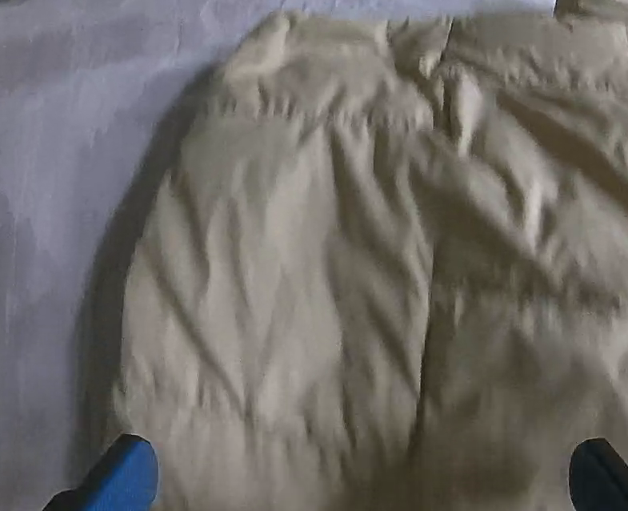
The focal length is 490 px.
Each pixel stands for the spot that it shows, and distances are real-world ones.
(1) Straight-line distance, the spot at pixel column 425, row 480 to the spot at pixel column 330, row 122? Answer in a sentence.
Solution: The Euclidean distance from the spot at pixel column 425, row 480 to the spot at pixel column 330, row 122 measures 0.135 metres.
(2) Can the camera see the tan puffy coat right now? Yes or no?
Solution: Yes.
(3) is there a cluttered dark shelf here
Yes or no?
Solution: No.
